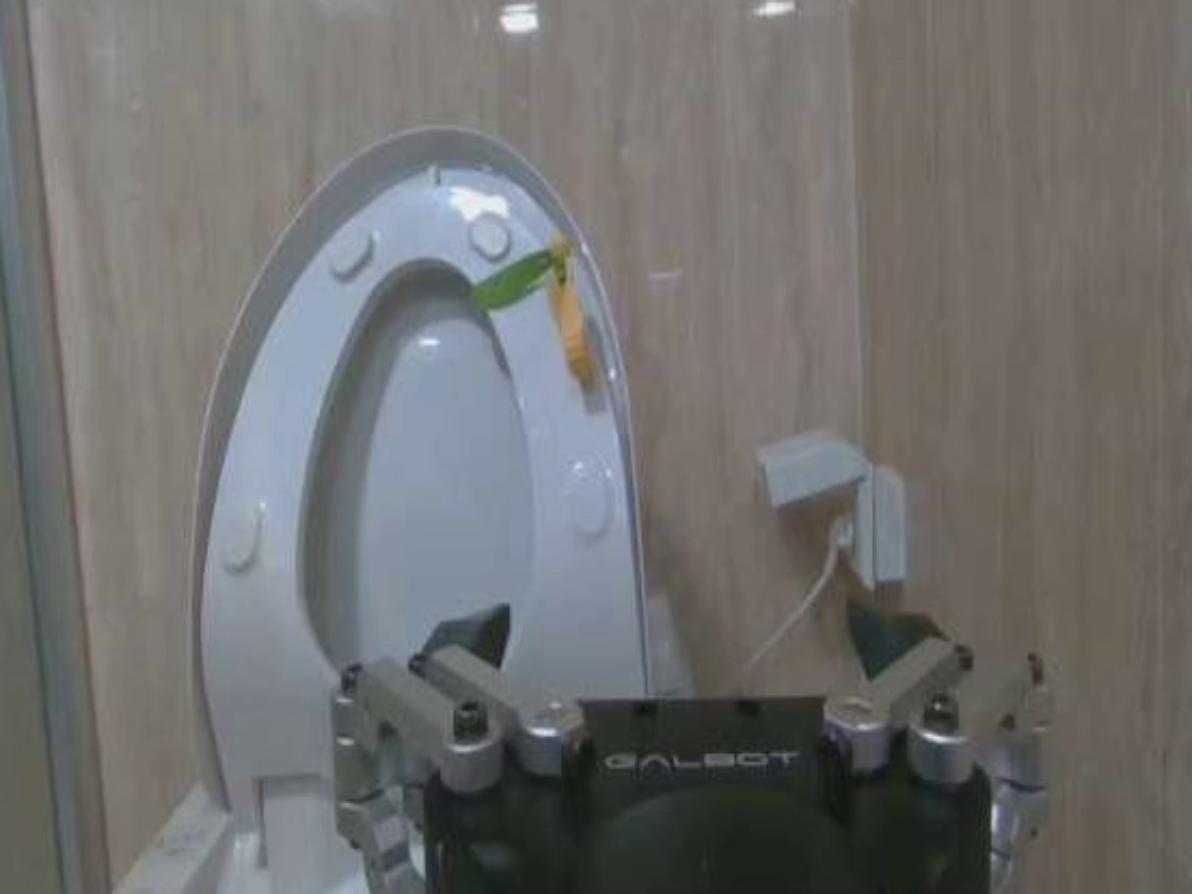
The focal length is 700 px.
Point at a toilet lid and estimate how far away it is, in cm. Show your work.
Pixel: (411, 469)
Edges: (197, 485), (632, 456)
Size in pixels = sqrt((632 - 197)**2 + (485 - 456)**2) = 436 px
True size ~ 37.2 cm
Depth = focal length * true size / size in pixels = 700 * 37.2 / 436 = 59.7 cm
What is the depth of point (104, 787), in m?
0.956
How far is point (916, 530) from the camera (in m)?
0.771
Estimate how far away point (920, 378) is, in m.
0.745
